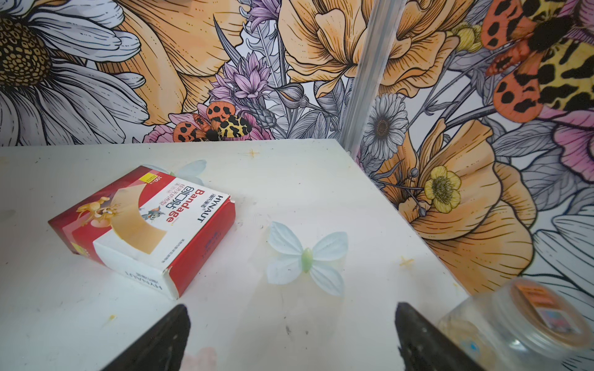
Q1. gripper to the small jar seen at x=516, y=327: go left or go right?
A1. Right.

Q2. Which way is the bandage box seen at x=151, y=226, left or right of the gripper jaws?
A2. Left.

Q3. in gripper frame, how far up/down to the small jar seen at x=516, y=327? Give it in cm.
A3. 3.3cm down.

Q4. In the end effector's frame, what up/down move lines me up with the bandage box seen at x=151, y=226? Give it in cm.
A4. 2.8cm down.

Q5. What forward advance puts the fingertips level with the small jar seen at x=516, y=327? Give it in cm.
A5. 1.5cm.

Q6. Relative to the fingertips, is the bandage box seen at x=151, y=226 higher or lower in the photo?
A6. Higher.

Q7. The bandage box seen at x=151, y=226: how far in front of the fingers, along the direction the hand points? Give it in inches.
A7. 4.1in.

